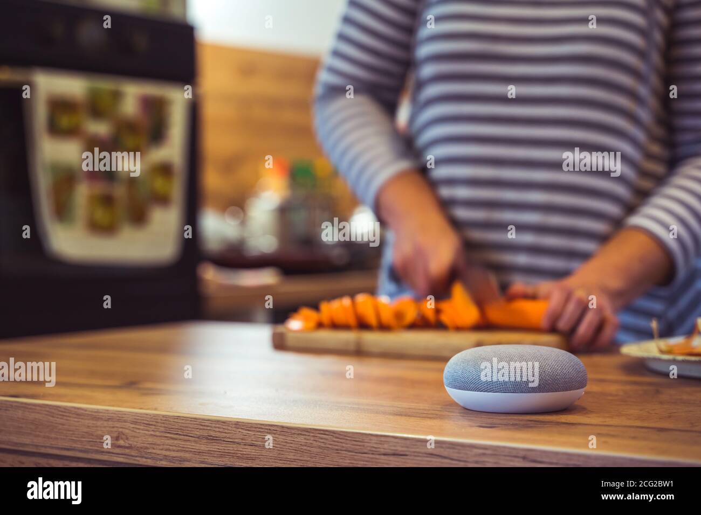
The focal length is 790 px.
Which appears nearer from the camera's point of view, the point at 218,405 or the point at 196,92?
the point at 218,405

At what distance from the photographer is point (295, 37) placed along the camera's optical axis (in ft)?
11.5

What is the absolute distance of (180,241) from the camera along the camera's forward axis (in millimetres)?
2029

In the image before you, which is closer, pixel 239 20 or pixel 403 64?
pixel 403 64

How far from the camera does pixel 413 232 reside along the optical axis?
1.08 m

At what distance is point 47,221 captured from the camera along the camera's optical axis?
179 centimetres

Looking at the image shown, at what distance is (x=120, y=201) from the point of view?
1.95 metres

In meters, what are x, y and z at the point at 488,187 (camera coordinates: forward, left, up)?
(1.18, -0.20, 0.10)

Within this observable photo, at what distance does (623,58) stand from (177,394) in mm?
806

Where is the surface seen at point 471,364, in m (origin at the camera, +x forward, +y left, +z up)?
(0.58, -0.09, -0.08)

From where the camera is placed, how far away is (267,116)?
3.46 m

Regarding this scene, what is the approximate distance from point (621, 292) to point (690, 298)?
0.24 meters

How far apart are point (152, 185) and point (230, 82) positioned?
4.61ft

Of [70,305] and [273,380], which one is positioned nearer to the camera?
[273,380]

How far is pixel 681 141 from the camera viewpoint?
46.4 inches

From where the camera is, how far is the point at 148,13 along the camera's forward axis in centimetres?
200

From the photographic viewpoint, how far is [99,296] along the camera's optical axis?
188 cm

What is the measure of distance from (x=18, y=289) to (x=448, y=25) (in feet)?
3.71

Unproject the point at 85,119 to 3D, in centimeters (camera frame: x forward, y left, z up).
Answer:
(186, 62, 32)

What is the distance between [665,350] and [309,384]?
35 centimetres

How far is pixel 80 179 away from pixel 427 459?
5.12 feet
